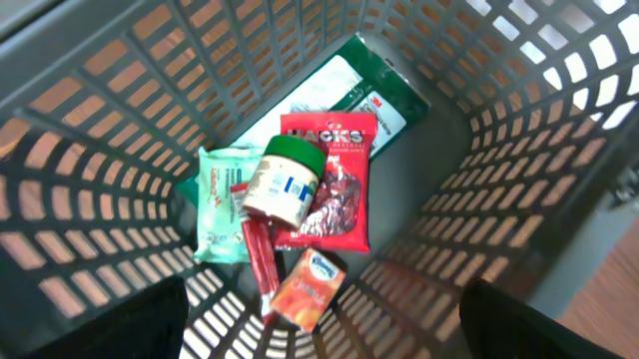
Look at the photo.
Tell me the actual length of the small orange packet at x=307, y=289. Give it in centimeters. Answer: I'd guess 7.7 cm.
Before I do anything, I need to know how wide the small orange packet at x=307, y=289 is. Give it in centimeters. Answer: Something like 5.3 cm.
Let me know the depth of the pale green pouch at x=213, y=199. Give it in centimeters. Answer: Approximately 35.9 cm.
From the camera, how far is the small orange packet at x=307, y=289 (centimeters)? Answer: Roughly 34.4 cm.
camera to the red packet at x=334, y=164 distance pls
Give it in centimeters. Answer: It's 37.1 cm away.
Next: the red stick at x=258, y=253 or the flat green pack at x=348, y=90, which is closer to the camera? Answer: The red stick, it seems.
